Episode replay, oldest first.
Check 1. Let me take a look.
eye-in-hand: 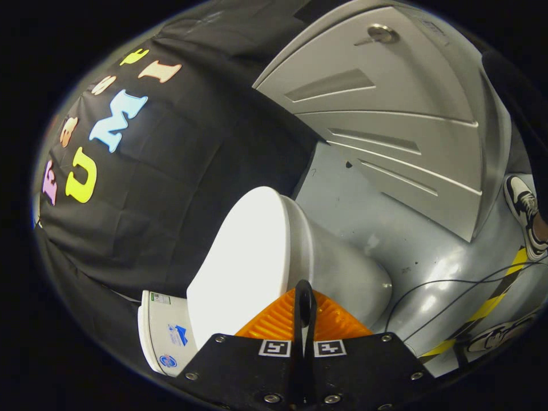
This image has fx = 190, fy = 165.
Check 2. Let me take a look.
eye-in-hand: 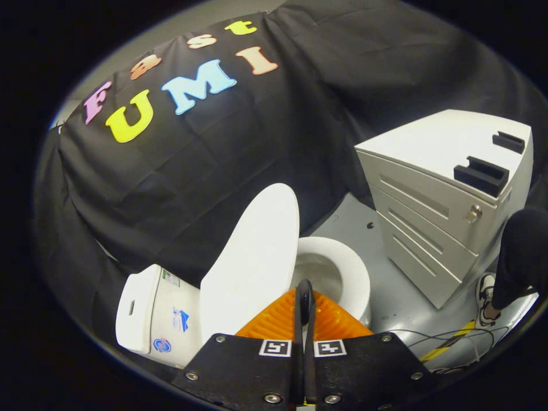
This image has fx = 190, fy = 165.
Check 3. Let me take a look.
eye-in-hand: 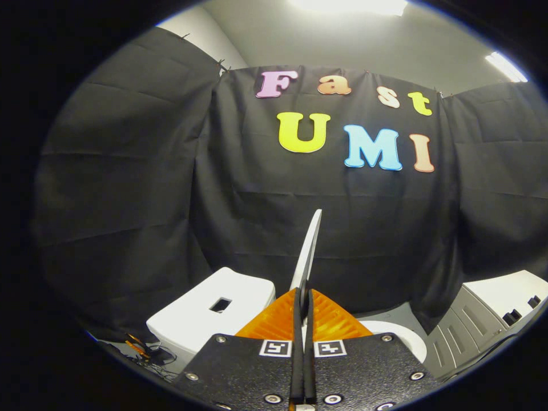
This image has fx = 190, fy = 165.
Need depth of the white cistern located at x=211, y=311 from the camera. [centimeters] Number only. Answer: 31.6
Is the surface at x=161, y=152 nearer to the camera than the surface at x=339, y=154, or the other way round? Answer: surface at x=161, y=152
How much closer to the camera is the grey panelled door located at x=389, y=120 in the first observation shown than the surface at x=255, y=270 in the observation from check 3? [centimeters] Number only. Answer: 93.2
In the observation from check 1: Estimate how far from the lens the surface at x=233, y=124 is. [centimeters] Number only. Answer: 94.9
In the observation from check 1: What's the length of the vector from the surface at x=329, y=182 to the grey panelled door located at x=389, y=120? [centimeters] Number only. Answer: 67.2
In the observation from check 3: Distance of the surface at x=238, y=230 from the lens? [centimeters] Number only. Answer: 111.7
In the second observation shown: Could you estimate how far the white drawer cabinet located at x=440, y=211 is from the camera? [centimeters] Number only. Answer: 22.5
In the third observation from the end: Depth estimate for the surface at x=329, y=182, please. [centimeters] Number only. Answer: 81.5
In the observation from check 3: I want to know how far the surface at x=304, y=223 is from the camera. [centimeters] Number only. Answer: 105.0
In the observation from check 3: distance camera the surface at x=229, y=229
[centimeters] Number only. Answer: 110.5
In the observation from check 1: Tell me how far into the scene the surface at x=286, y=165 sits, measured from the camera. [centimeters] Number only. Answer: 115.8
